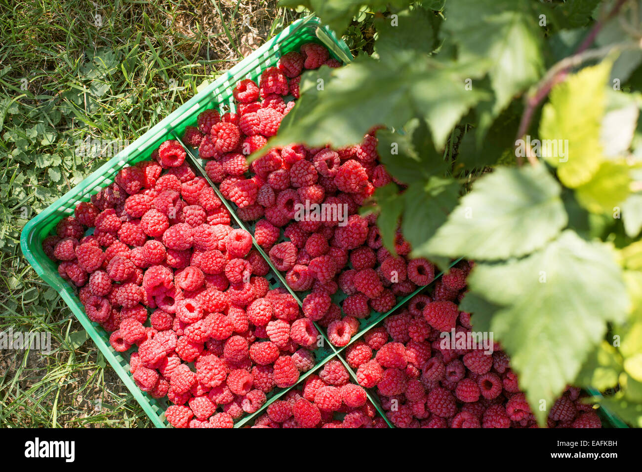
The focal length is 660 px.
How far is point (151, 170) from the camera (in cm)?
57.2
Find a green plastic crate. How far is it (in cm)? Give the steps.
Pixel: (145, 151)
Opposite edges: (110, 363), (300, 19)
Size in the image = √((300 − 110)² + (363 − 19)²) = 393 px
True size ≈ 33.6 cm
Depth = focal length × true size ÷ size in the image = 660 × 33.6 ÷ 393 = 56.4 cm
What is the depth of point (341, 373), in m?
0.546
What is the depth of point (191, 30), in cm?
63.2
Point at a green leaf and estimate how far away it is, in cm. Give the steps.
Pixel: (377, 100)
Opposite edges: (250, 158), (481, 91)
Size in the image = √((481 − 250)² + (158 − 91)²) = 241 px
True size ≈ 11.8 cm
Depth = focal length × true size ÷ size in the image = 660 × 11.8 ÷ 241 = 32.3 cm
